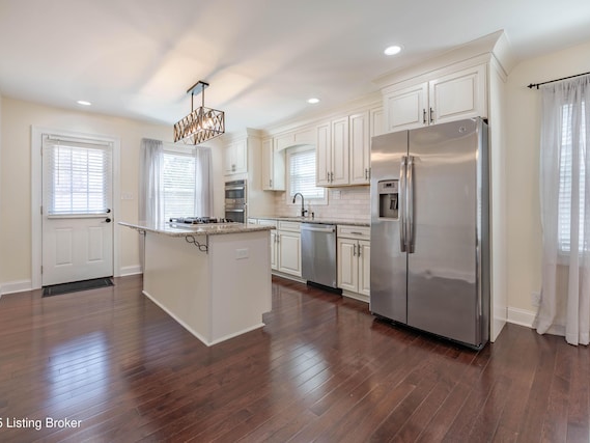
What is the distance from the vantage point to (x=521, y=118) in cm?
279

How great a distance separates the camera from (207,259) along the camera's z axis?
2449 mm

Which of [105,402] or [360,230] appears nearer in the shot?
[105,402]

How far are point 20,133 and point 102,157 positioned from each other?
930 millimetres

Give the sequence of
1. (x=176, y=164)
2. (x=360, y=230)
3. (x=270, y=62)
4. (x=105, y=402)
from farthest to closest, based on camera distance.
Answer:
(x=176, y=164), (x=360, y=230), (x=270, y=62), (x=105, y=402)

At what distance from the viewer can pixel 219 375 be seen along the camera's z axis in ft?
6.66

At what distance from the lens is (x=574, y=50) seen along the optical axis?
252 centimetres

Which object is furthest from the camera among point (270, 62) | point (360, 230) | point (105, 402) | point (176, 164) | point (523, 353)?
point (176, 164)

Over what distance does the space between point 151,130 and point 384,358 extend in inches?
189

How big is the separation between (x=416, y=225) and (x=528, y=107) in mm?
1556

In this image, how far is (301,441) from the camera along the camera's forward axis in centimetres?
146

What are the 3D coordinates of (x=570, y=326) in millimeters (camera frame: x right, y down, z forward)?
(2295, 872, 2455)

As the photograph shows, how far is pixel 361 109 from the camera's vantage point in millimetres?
3742

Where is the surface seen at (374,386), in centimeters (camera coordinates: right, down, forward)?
(51, 106, 190)

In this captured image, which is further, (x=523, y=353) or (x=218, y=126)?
(x=218, y=126)

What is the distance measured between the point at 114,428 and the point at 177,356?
0.75 metres

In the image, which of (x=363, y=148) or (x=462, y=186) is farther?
(x=363, y=148)

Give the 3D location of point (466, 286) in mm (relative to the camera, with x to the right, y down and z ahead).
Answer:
(1375, 525, 2376)

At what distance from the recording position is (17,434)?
59.2 inches

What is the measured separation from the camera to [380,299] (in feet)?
9.67

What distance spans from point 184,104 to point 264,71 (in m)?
1.52

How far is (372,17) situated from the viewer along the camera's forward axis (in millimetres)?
2132

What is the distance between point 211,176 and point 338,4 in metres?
4.00
